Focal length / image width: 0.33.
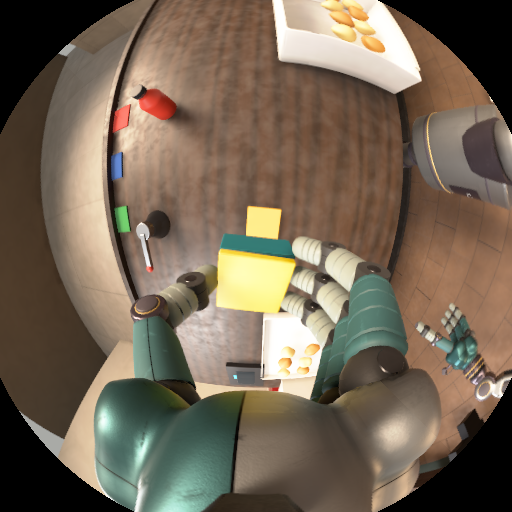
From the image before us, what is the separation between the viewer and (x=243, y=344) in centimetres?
66.6

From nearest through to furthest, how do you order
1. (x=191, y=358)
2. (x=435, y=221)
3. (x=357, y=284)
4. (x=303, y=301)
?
(x=357, y=284)
(x=303, y=301)
(x=191, y=358)
(x=435, y=221)

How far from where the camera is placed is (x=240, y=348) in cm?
67.9

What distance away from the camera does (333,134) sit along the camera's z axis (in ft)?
1.169

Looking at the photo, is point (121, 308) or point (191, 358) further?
point (121, 308)

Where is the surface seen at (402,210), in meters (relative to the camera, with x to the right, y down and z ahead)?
(1.392, -0.432, 1.161)

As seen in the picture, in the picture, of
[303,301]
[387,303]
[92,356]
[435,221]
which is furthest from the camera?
[92,356]

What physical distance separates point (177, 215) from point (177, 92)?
0.400 meters

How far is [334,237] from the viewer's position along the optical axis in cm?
47.5

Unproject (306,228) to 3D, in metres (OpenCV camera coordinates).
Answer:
(0.144, -0.078, 0.468)

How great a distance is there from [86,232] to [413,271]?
3541mm

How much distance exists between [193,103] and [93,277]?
2.544 metres

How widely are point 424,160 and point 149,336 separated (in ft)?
2.834

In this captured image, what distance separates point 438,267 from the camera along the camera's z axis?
2.555 ft

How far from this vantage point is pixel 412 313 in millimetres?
1026

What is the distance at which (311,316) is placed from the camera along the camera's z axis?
0.171m

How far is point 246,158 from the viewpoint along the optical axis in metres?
0.396

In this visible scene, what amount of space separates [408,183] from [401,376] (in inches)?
71.22

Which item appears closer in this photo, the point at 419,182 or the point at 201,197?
the point at 201,197

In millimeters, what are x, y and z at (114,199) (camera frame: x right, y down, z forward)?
(-493, -197, 428)

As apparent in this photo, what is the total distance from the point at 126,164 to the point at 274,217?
1.685 feet

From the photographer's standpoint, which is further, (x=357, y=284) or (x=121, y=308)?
(x=121, y=308)

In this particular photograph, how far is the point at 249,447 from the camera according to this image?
17mm
